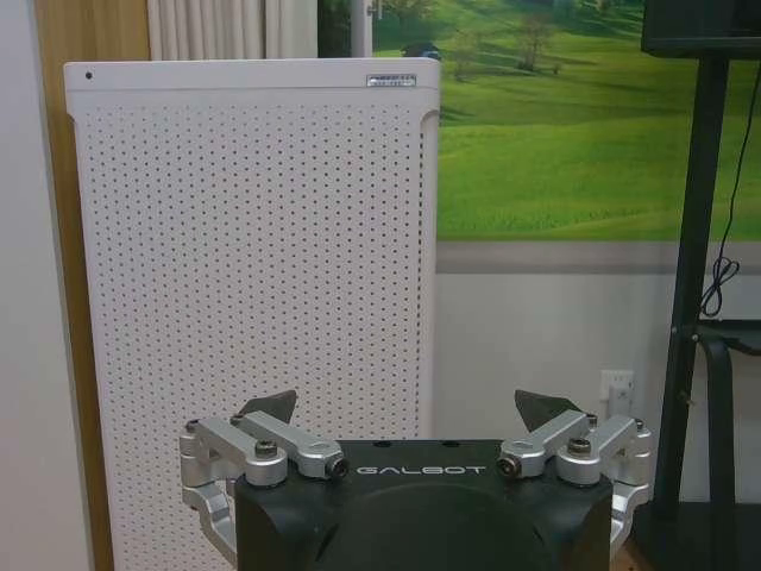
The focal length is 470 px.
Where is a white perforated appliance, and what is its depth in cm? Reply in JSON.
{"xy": [259, 193], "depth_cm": 70.2}
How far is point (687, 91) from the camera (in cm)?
112.0
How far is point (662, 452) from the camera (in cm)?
114.3
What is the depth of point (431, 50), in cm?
113.8
